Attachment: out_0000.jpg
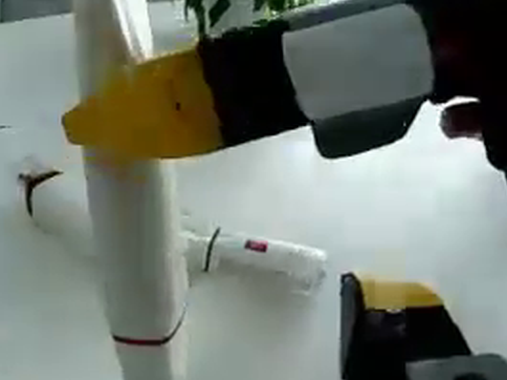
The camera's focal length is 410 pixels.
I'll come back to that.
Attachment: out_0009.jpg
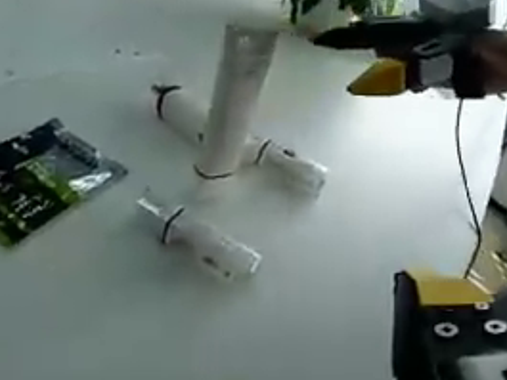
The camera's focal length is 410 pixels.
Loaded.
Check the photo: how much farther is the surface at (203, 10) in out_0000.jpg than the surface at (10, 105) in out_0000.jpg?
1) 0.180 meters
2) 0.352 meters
2
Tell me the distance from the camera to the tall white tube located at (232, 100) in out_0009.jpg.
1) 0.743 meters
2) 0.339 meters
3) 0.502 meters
2
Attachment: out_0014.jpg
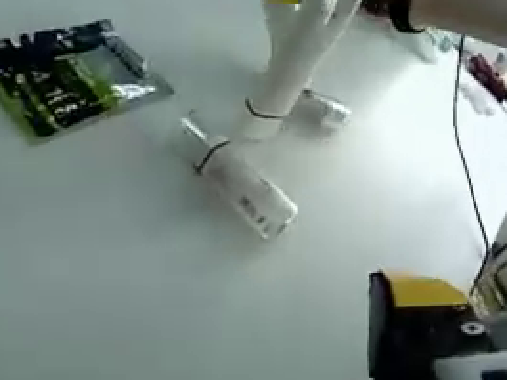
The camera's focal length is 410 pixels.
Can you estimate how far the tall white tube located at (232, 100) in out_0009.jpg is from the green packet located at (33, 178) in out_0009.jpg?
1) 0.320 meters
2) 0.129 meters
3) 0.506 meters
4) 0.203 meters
4
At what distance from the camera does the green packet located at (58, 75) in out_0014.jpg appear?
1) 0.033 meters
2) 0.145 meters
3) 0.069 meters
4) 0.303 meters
4
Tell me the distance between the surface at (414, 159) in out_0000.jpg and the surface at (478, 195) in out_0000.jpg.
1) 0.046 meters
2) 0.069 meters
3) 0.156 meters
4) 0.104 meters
4
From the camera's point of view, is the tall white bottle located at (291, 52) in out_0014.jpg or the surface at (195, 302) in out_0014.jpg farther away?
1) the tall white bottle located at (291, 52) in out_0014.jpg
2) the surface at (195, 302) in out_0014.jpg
1
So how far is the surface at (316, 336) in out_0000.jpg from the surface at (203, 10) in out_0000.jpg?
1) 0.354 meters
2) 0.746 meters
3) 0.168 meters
2
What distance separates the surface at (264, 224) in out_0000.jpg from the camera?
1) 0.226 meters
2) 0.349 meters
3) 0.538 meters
2
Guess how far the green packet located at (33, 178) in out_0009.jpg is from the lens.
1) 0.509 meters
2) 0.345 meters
2
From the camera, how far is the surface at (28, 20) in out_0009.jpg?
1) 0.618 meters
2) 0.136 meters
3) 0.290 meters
1
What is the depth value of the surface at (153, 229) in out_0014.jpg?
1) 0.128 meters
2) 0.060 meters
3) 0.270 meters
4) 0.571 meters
3
